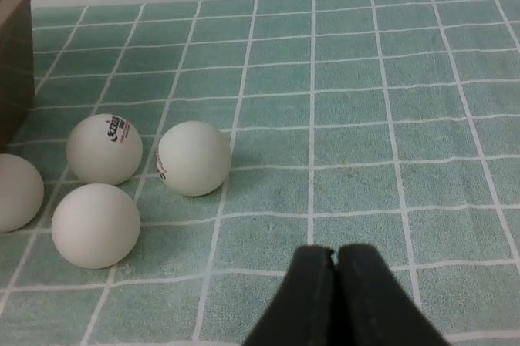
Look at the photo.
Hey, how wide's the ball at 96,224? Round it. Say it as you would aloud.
four centimetres
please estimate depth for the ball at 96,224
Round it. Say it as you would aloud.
thirty-two centimetres
